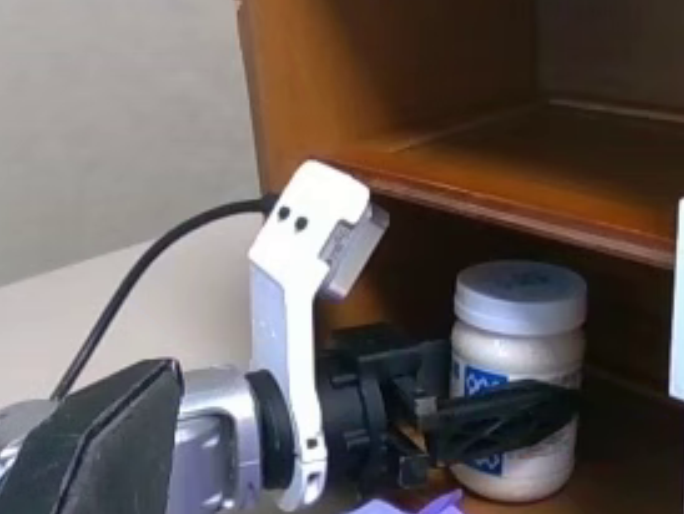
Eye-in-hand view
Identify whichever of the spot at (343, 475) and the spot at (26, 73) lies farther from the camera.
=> the spot at (26, 73)
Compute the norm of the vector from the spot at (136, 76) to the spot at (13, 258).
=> roughly 21.0 cm
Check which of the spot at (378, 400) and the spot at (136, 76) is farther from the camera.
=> the spot at (136, 76)
